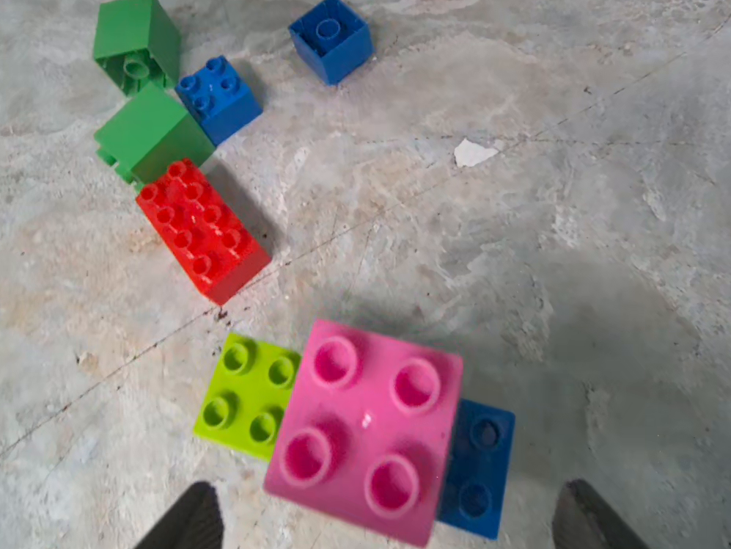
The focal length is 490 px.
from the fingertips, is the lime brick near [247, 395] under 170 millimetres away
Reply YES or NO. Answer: YES
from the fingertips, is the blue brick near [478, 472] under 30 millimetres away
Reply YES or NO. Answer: NO
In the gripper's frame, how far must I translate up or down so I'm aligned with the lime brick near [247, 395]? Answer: down 30 millimetres
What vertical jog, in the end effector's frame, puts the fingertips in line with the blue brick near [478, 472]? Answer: down 42 millimetres
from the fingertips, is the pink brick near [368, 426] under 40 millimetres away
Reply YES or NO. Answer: YES
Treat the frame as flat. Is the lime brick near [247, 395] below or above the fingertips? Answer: above
